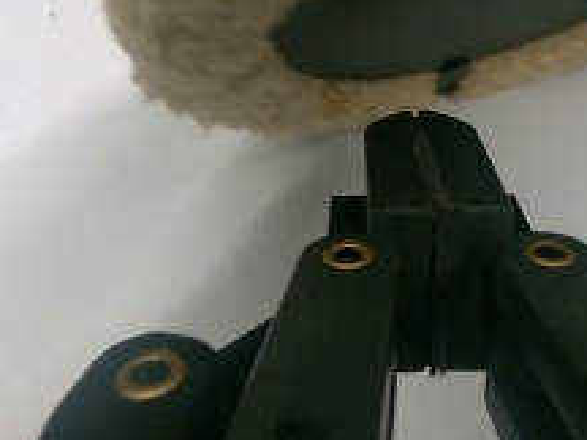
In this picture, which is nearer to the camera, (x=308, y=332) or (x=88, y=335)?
(x=308, y=332)

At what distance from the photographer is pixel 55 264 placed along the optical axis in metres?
0.140

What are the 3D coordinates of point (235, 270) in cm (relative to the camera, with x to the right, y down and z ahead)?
(-1.3, 1.1, 13.7)

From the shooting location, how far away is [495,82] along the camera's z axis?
0.479 ft

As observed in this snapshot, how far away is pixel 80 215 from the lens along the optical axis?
0.472ft

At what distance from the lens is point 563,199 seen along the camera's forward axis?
0.137m

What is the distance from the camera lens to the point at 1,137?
152 mm

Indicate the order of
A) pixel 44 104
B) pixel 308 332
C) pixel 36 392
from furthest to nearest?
pixel 44 104 > pixel 36 392 > pixel 308 332

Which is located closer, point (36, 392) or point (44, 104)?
point (36, 392)

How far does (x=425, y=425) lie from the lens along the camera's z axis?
0.123 meters

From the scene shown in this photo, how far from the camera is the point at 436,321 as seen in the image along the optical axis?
87mm

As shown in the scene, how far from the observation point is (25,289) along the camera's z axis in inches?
5.47

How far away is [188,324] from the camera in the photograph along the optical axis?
5.26 inches

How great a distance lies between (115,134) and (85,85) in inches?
0.66

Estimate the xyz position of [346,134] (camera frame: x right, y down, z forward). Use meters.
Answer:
(0.013, -0.021, 0.143)

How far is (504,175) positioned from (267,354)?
0.320ft

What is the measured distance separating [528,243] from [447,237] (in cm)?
1.1

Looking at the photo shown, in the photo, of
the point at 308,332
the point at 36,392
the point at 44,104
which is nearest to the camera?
the point at 308,332

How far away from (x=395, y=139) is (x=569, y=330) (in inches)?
1.96

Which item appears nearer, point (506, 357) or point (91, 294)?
point (506, 357)

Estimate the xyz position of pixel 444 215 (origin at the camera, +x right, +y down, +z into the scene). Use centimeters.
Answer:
(2.1, -0.1, 8.1)

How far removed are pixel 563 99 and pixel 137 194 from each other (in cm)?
11.1
